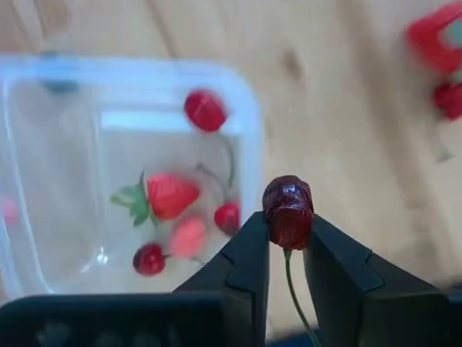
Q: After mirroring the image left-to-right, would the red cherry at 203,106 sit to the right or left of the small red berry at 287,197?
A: right
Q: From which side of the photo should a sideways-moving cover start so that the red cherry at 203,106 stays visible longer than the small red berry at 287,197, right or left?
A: right
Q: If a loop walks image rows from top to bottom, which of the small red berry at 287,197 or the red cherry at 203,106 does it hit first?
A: the red cherry
